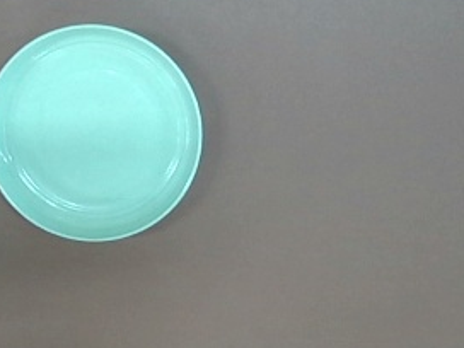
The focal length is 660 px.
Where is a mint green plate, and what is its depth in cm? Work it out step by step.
Location: (92, 133)
Endpoints: (92, 24), (92, 241)
Size in pixels = 241 − 24 = 217 px
True size ≈ 19.9 cm
Depth = focal length × true size / size in pixels = 660 × 19.9 / 217 = 60.5 cm
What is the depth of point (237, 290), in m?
0.650
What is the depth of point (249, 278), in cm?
64.8
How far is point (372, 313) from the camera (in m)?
0.655
